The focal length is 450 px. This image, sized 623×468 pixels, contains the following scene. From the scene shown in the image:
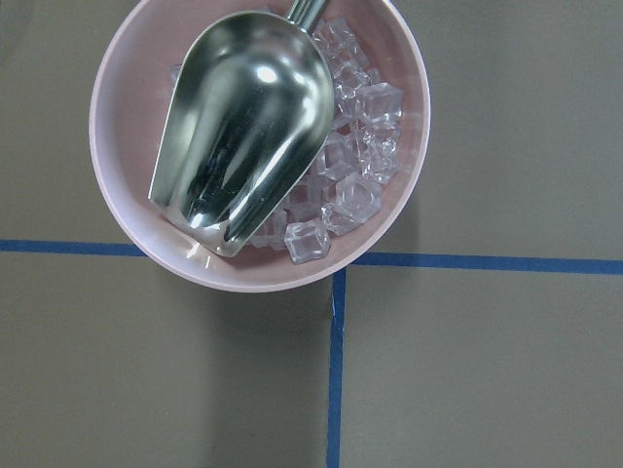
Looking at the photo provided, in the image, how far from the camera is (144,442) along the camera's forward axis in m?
0.357

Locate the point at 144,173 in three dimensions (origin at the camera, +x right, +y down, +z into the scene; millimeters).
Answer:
(-114, -40, 305)

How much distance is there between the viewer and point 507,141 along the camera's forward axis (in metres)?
0.333

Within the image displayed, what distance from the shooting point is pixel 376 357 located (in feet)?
1.107

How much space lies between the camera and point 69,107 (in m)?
0.380

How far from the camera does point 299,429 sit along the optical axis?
0.342m

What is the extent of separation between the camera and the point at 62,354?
370 millimetres

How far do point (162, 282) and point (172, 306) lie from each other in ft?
0.070

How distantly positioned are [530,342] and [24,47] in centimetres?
47.6

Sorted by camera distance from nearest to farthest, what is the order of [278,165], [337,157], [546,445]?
[278,165]
[337,157]
[546,445]

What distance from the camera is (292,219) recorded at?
0.305 m

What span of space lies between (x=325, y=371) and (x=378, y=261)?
9.3 cm

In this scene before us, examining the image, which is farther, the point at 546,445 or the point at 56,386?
the point at 56,386

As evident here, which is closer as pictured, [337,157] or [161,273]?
[337,157]

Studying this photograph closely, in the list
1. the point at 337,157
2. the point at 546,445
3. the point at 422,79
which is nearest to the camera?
the point at 422,79

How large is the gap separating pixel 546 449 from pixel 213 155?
30.8 cm

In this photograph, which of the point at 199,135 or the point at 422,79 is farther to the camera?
the point at 199,135

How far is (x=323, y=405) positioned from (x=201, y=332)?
0.110 m

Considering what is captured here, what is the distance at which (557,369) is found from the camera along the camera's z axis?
321 mm

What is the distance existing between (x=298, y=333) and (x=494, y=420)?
0.508 ft

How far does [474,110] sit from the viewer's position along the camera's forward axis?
0.337 m

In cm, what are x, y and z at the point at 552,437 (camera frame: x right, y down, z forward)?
(17.1, 14.6, 32.0)

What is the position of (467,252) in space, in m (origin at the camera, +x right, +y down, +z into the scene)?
(0.115, 0.014, 0.333)
